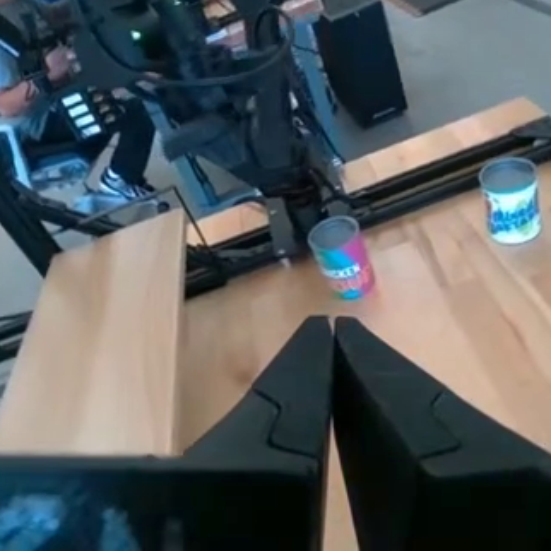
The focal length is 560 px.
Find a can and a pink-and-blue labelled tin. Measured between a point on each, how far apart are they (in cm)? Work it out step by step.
Can: at (509, 175), depth ~ 66.0 cm
Pink-and-blue labelled tin: at (337, 243), depth ~ 69.8 cm
Offset in the image plane ~ 21.6 cm
Depth offset = 69.8 - 66.0 = 3.8 cm
Distance = sqrt(offset in the image plane**2 + depth offset**2) = sqrt(21.6**2 + 3.8**2) = 21.9 cm
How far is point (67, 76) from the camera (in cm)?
211.2
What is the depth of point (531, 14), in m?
3.144
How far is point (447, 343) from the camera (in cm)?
60.5
